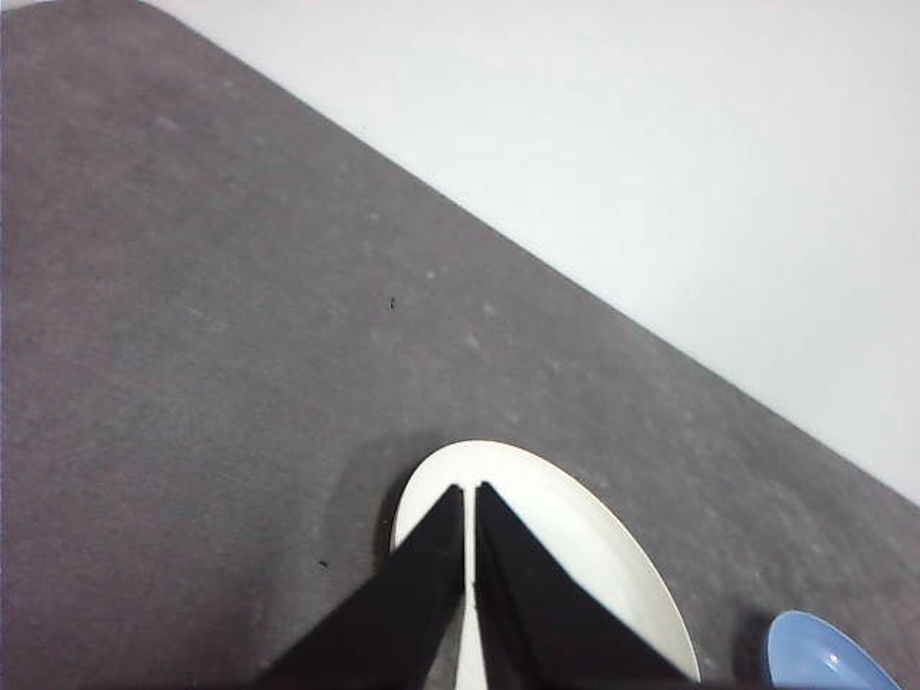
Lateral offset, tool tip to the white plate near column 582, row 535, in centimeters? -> right: 7.2
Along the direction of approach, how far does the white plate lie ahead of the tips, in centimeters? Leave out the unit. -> 25.0
